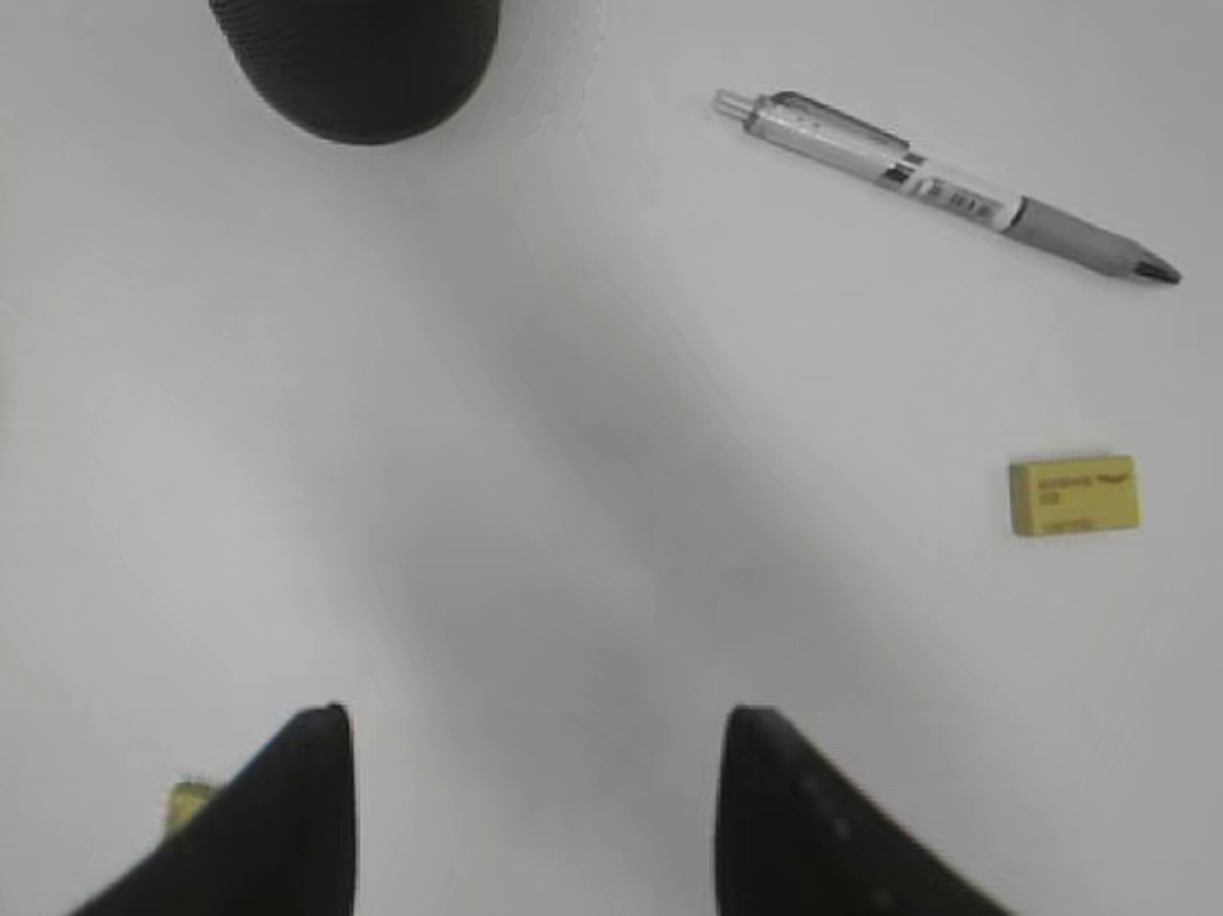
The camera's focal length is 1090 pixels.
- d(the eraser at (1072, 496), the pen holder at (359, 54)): 9.0 in.
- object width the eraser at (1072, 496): 0.8 in.
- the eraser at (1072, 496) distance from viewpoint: 12.4 in.
